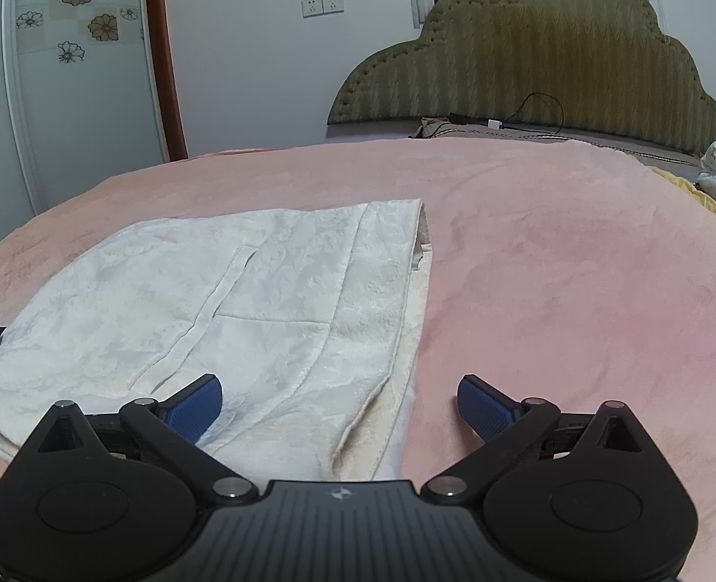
measured depth of the spot at pixel (449, 109) ... 129.8 cm.
viewer distance to the spot at pixel (522, 278) ... 22.3 cm.
true distance the spot at pixel (449, 109) to the spot at pixel (437, 21) ... 37.9 cm.
the spot at pixel (87, 423) depth (from camera) ... 6.7 cm.
depth at the spot at pixel (413, 383) ... 14.5 cm.
distance from camera to the spot at pixel (437, 21) ... 111.9 cm.
the spot at pixel (408, 139) depth (from camera) ... 67.5 cm.
